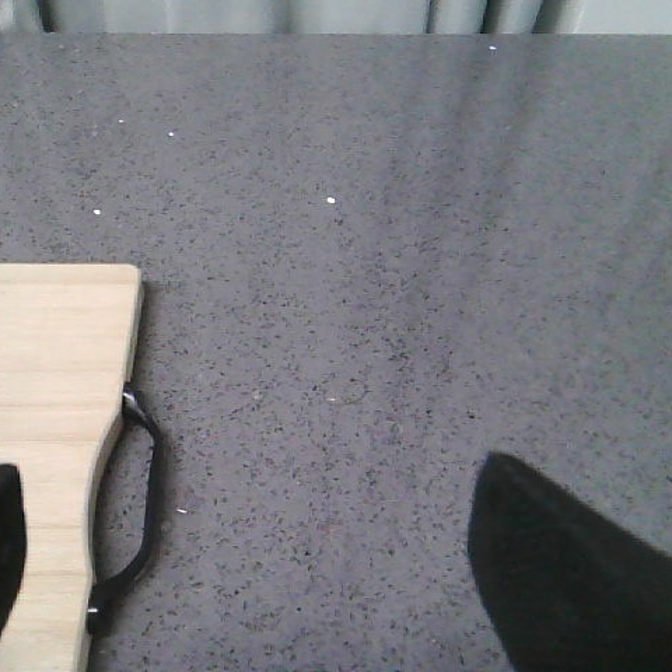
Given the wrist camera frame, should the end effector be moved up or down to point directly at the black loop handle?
down
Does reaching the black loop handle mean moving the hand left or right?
left
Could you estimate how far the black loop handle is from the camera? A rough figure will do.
about 265 millimeters
